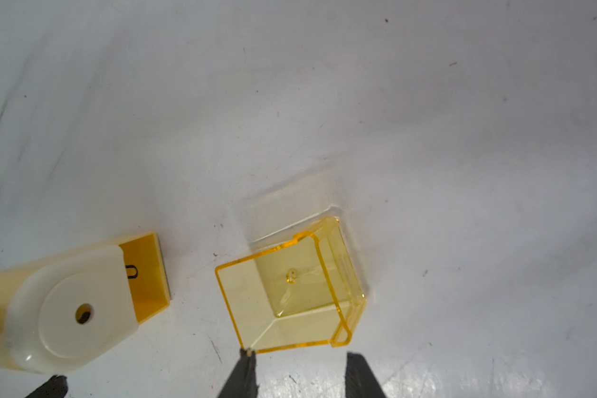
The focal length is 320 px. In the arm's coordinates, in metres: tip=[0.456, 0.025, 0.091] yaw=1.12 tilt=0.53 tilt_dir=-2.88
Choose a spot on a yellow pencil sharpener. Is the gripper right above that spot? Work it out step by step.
Yellow pencil sharpener: pixel (72, 307)
Spot straight below the gripper: (349, 295)
Error right in the picture ≈ -0.114 m
Error up in the picture ≈ -0.002 m
Picture right, in the arm's axes = (cos(yaw), sin(yaw)) = (cos(1.12), sin(1.12)) = (0.436, 0.900)
Picture up, in the arm's axes = (-sin(yaw), cos(yaw)) = (-0.900, 0.436)
Move = error right × picture right + error up × picture up = -0.114 × (0.436, 0.900) + (-0.002) × (-0.900, 0.436) = (-0.048, -0.103) m
Target = tip + move = (0.456, 0.025) + (-0.048, -0.103) = (0.408, -0.078) m
Distance to move = √((-0.048)² + (-0.103)²) = 0.114 m
Lined up (within 0.02 m)? 0.114 ≥ 0.02, so no
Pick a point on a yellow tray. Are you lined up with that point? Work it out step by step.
Yellow tray: pixel (290, 298)
Spot straight below the gripper: (349, 295)
Error right in the picture ≈ -0.035 m
Error up in the picture ≈ -0.009 m
Picture right, in the arm's axes = (cos(yaw), sin(yaw)) = (cos(1.12), sin(1.12)) = (0.436, 0.900)
Picture up, in the arm's axes = (-sin(yaw), cos(yaw)) = (-0.900, 0.436)
Move = error right × picture right + error up × picture up = -0.035 × (0.436, 0.900) + (-0.009) × (-0.900, 0.436) = (-0.007, -0.035) m
Target = tip + move = (0.456, 0.025) + (-0.007, -0.035) = (0.449, -0.010) m
Distance to move = √((-0.007)² + (-0.035)²) = 0.036 m
Lined up (within 0.02 m)? 0.036 ≥ 0.02, so no
